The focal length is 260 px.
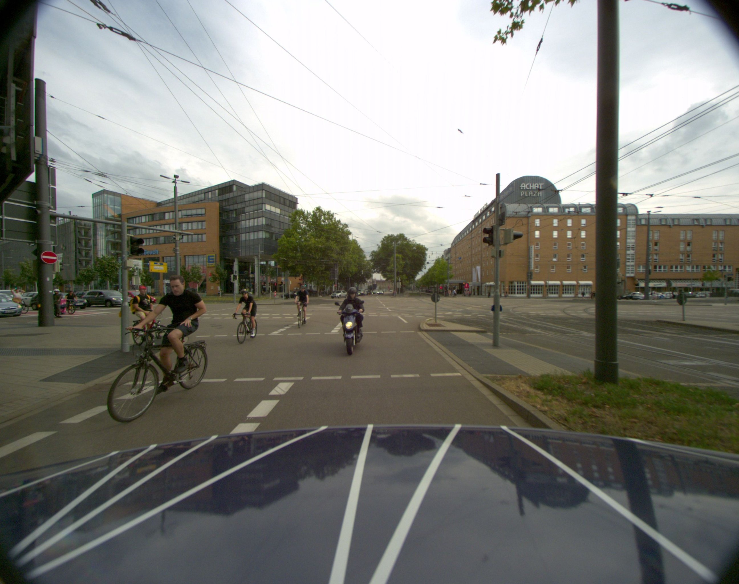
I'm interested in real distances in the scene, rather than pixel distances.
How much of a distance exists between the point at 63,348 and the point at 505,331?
15185 millimetres

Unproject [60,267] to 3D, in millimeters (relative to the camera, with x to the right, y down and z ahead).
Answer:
(-15239, -1347, 12750)

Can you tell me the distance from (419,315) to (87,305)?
28.3m

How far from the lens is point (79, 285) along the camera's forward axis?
7807 cm

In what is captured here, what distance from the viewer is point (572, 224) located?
6216cm

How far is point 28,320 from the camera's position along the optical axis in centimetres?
1568

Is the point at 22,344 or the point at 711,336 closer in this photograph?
the point at 22,344

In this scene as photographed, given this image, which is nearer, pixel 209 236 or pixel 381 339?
pixel 381 339

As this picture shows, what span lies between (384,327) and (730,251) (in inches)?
3981

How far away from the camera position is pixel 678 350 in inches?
290

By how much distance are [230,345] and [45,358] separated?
13.9ft

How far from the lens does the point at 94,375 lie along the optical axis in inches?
218

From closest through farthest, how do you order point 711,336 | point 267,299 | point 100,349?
point 100,349 < point 711,336 < point 267,299

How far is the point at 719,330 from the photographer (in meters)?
10.0

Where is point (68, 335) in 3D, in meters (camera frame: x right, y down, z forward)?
(-12.03, 1.60, 10.31)

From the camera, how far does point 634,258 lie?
62.6 metres

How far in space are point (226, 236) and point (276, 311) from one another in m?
57.5

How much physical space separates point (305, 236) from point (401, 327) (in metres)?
53.2

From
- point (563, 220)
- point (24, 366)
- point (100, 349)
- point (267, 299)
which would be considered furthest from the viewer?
point (563, 220)

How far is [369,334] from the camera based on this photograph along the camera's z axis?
9623 mm

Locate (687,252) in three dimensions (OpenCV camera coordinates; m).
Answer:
(76.21, -10.23, 62.55)

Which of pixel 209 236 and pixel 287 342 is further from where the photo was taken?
pixel 209 236

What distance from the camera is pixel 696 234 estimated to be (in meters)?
62.4
